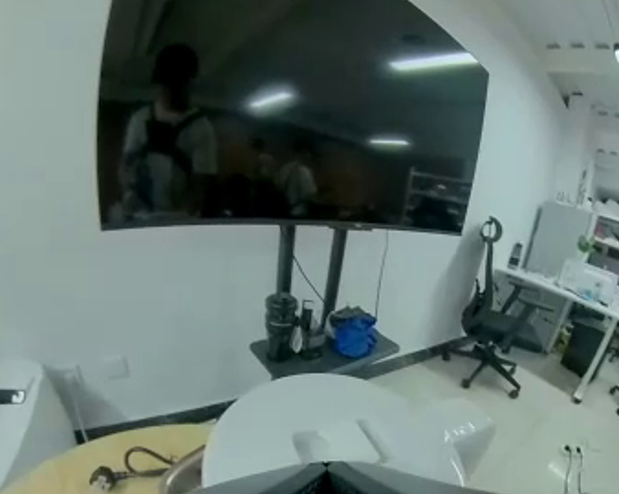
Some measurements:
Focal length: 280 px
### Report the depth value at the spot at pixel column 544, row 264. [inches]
88.0in.

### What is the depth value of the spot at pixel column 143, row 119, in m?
0.439m.

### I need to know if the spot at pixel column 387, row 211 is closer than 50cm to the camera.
No.

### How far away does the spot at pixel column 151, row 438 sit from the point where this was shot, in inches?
11.9in.

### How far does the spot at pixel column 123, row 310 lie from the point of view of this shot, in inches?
33.3in.

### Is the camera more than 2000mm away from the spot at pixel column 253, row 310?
No.

